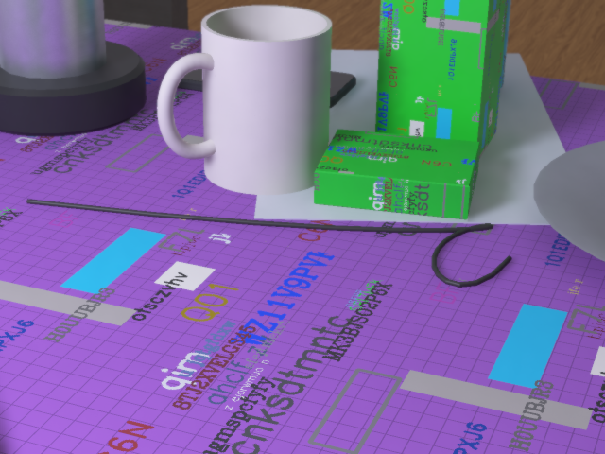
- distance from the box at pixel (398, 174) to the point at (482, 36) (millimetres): 112
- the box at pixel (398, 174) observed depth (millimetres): 758
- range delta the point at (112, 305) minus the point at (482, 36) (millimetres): -140
